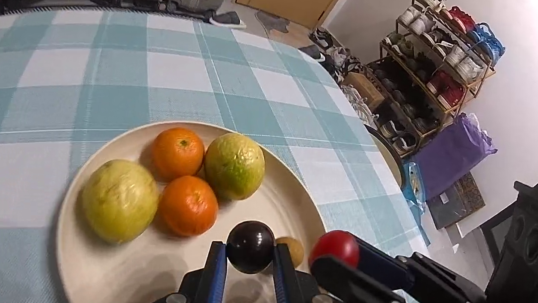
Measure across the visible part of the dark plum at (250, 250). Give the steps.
True span ≈ 2.7 cm
Edges: (250, 220), (250, 274)
Apparent span = 274 - 220 = 54 px
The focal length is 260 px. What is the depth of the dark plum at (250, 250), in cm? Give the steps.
Depth = focal length * true span / apparent span = 260 * 2.7 / 54 = 13.0 cm
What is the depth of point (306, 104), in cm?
41.0
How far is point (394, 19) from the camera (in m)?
1.73
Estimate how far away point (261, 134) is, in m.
0.32
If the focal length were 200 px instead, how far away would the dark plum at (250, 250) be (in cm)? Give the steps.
Depth = focal length * true span / apparent span = 200 * 2.7 / 54 = 10.0 cm
